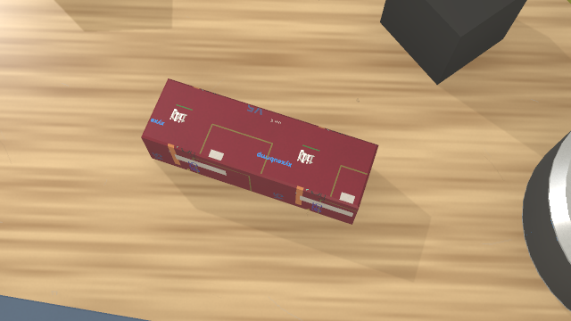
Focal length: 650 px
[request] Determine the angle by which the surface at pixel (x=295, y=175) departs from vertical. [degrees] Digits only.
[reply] 90
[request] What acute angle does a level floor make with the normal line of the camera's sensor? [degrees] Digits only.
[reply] 69
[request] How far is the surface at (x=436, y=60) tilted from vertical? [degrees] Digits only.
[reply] 0
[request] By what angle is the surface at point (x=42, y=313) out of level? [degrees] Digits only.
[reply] 0
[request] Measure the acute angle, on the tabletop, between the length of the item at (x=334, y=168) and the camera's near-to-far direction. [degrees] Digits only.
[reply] 72
